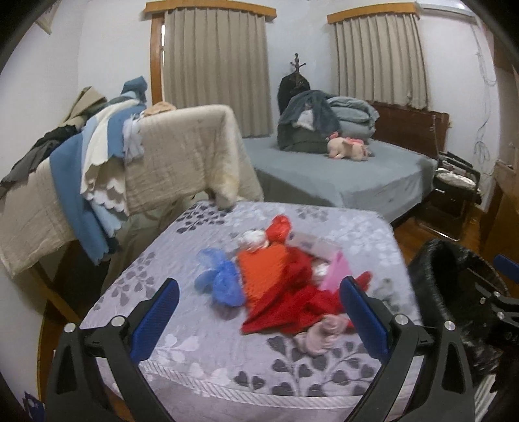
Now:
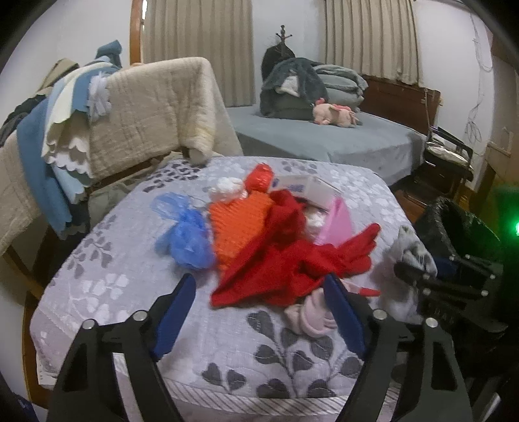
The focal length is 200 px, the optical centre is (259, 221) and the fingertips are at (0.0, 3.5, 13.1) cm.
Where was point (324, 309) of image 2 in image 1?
[321, 336]
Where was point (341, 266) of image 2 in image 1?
[336, 306]
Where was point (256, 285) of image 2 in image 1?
[275, 318]
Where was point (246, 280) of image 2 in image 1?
[267, 315]
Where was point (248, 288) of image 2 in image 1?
[269, 320]
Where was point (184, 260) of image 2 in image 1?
[224, 301]
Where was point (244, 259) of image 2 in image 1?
[267, 300]
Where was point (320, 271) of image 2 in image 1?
[320, 310]
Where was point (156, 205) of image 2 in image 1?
[199, 256]
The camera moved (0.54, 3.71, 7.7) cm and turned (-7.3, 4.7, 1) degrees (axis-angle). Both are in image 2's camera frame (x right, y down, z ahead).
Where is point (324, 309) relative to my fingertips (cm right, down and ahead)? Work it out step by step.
Match in image 1: (321, 336)
Lens distortion: too large to triangulate
Depth ≈ 14.7 cm
Right of the camera ≈ 5.4 cm
Down from the camera ≈ 7.3 cm
Offset = (right, down, depth) - fingertips = (5.4, 7.3, 14.7) - (0.0, 3.5, 13.1) = (5.4, 3.8, 1.6) cm
Would the fingertips close on that exact spot? no
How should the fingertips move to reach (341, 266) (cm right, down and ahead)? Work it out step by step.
Match in image 1: (336, 306)
Lens distortion: too large to triangulate
Depth ≈ 18.1 cm
Right of the camera ≈ 8.0 cm
Down from the camera ≈ 4.4 cm
Offset = (right, down, depth) - fingertips = (8.0, 4.4, 18.1) - (0.0, 3.5, 13.1) = (8.0, 0.9, 5.0) cm
Would the fingertips close on that exact spot? no
